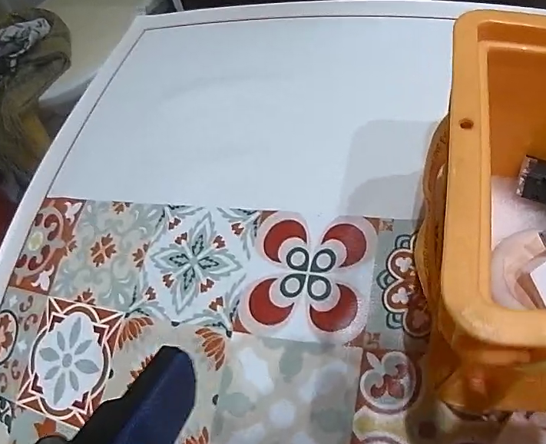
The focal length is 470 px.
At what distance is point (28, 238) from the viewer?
429mm

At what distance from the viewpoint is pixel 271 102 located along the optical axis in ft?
1.442

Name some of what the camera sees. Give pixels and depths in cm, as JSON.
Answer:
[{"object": "patterned tabletop", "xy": [269, 426], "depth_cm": 28.4}]

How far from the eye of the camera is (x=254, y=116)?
0.433m

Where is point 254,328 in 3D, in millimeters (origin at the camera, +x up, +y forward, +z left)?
(-73, 322, 14)

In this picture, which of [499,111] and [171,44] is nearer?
[499,111]

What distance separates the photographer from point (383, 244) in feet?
1.085

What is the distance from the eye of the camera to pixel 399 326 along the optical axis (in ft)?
0.970

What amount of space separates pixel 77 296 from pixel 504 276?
331 millimetres

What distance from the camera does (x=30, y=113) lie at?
1.019m

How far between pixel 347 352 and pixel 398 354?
0.034 meters

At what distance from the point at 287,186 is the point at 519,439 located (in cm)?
25.4

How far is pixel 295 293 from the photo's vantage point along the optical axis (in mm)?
329

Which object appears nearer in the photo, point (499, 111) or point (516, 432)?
point (516, 432)

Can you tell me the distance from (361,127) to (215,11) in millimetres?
290

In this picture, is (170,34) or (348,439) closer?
(348,439)

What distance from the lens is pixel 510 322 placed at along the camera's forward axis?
14.2cm

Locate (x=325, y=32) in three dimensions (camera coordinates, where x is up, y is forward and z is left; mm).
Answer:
(205, 483, -51)
